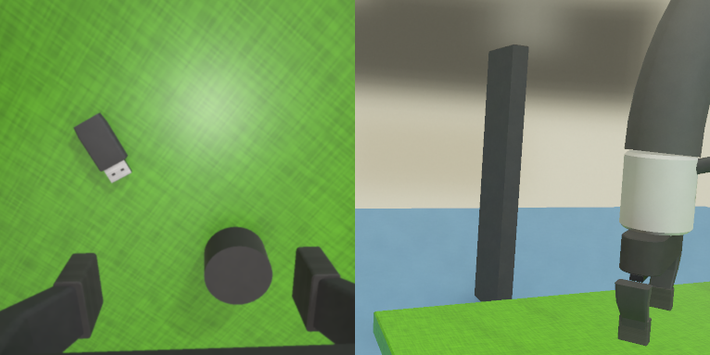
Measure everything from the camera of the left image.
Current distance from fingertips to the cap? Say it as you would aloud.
Six centimetres.
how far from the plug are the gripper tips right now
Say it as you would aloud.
Ten centimetres.
